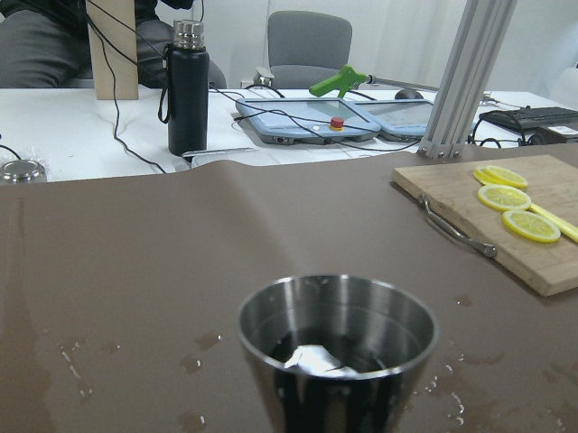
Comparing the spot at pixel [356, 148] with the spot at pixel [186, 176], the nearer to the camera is the spot at pixel [186, 176].
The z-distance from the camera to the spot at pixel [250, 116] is 956 mm.
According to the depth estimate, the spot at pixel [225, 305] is 335 mm from the camera.
